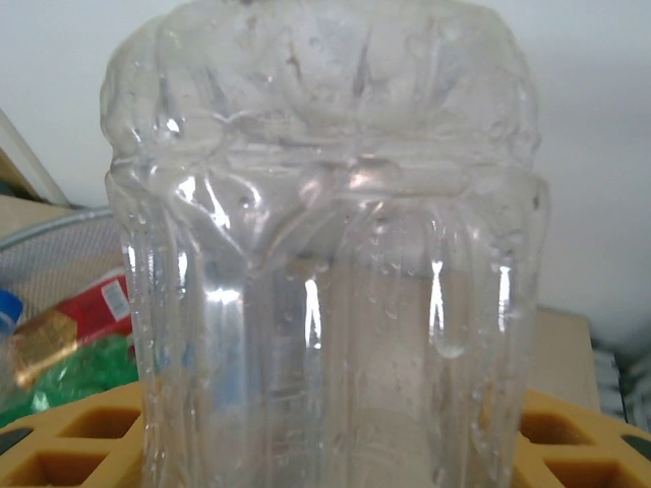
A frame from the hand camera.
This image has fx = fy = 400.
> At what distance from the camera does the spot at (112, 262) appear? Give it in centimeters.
29.6 cm or so.
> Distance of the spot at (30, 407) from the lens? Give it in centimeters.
About 21.2 cm from the camera.
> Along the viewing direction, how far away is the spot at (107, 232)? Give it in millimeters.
Maybe 282 mm.
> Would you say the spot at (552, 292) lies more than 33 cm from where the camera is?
Yes.
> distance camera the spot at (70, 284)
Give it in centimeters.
The depth is 29.7 cm.
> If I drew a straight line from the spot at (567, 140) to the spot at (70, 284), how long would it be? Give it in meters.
They're about 0.433 m apart.
